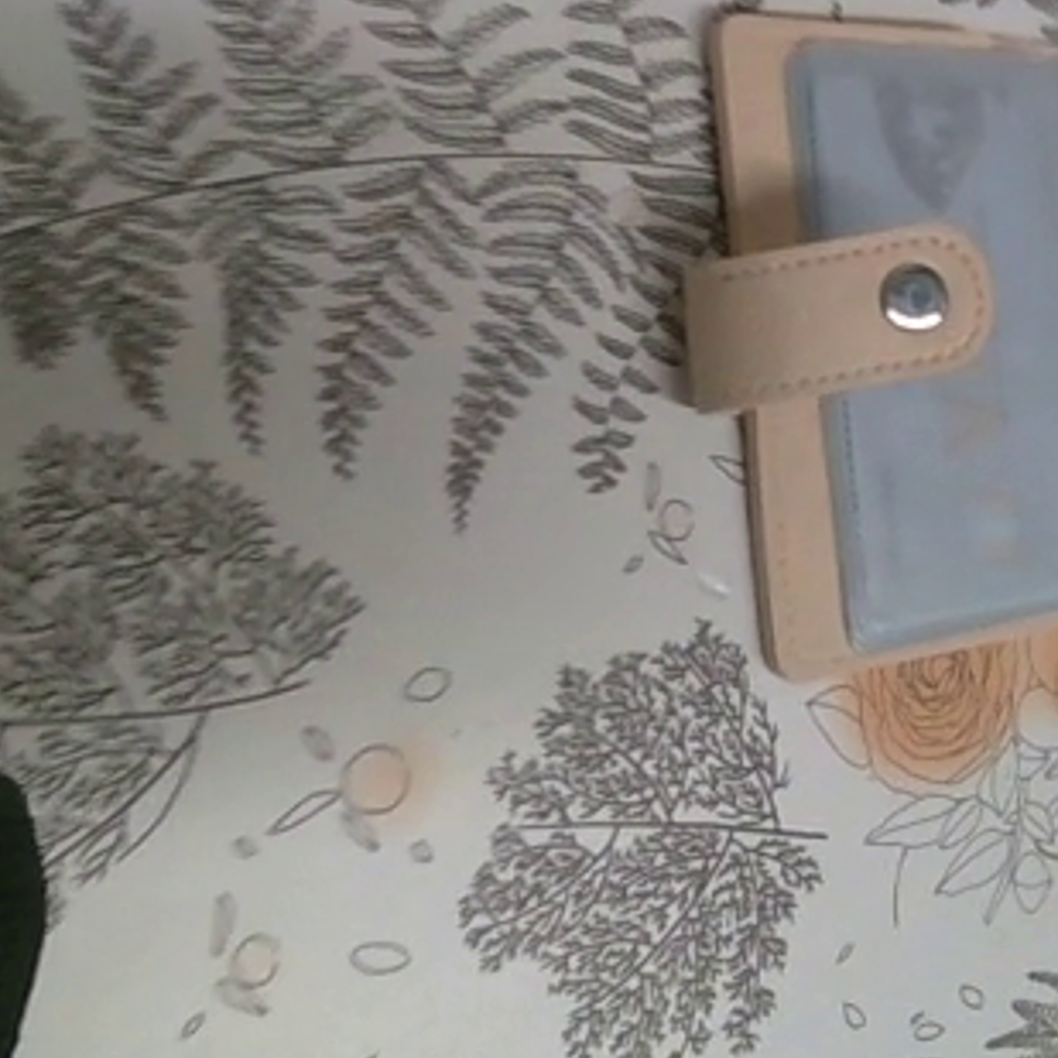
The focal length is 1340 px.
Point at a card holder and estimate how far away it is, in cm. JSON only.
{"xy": [1035, 344], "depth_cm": 22.9}
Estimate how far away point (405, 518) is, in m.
0.180
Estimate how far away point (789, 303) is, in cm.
18.9
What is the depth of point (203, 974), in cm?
16.1
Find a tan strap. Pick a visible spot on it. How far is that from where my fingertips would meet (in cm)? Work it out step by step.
Where the fingertips would meet: pixel (574, 836), depth ≈ 9.4 cm
Tan strap: pixel (792, 320), depth ≈ 18.9 cm
Forward = object depth - fingertip depth = 18.9 - 9.4 = 9.5 cm
Right of the fingertips ≈ 3.3 cm
Down from the fingertips ≈ -3.8 cm
Total distance = √(forward² + right² + down²) = √(9.5² + 3.3² + (-3.8)²) = 10.8 cm
